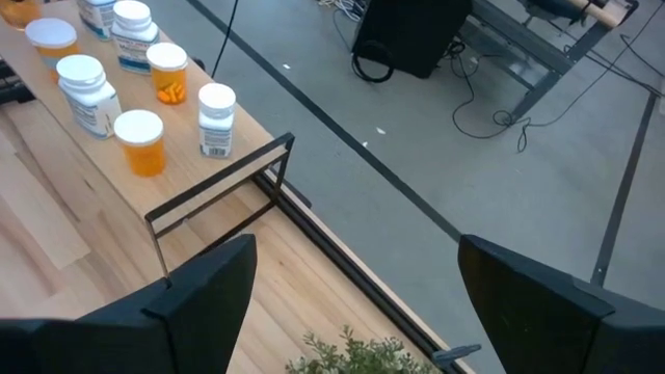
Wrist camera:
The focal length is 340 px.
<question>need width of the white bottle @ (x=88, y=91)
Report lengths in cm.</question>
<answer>approx. 4.7 cm</answer>
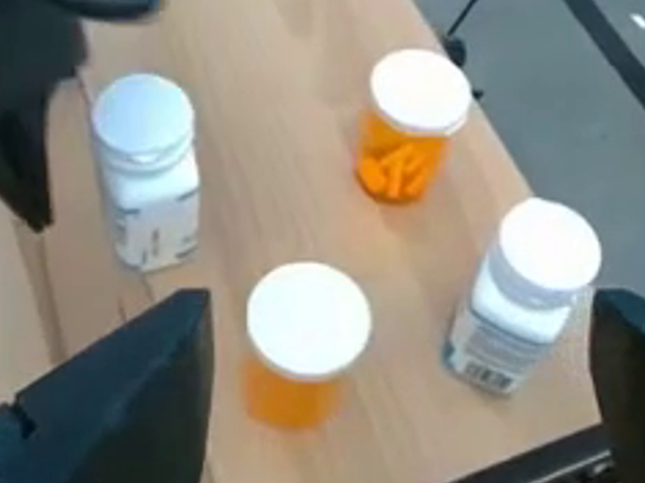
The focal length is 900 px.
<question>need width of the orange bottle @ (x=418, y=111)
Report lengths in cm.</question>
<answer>approx. 4.2 cm</answer>
